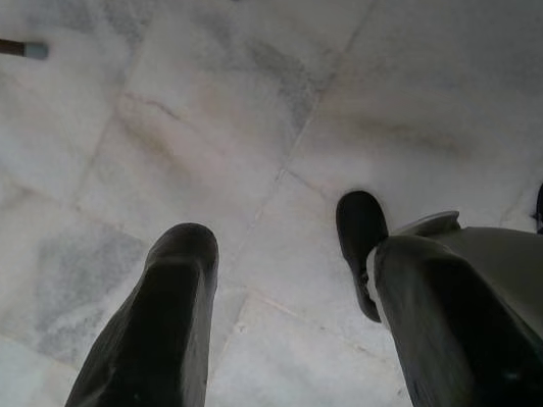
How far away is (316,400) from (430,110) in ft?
1.587

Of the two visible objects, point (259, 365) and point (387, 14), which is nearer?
point (387, 14)

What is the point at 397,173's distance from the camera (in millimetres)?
630

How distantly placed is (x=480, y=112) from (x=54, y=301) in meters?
0.740

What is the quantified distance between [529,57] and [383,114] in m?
0.218

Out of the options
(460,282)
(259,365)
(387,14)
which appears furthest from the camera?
(259,365)

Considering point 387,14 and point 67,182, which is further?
point 67,182

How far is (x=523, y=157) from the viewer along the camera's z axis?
615 millimetres

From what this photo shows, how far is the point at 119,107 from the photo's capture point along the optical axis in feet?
2.160

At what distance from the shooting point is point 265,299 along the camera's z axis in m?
0.661

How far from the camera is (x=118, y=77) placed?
655mm

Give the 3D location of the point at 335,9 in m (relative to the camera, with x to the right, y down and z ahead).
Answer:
(0.095, -0.290, 0.620)

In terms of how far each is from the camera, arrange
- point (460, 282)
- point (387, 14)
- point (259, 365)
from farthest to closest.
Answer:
point (259, 365), point (387, 14), point (460, 282)

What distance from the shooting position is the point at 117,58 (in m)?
0.653

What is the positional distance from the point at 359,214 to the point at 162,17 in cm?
43.0

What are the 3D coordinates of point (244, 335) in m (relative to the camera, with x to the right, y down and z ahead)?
(-0.044, 0.212, 0.667)

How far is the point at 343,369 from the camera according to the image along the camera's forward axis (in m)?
0.660

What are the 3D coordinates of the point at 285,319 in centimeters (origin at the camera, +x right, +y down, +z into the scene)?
(2.2, 18.4, 66.0)

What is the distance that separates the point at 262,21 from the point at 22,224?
0.515 metres

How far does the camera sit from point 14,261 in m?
0.690

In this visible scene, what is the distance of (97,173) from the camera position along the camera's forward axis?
669 mm

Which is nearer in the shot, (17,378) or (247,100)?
(247,100)

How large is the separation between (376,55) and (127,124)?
40.0 centimetres
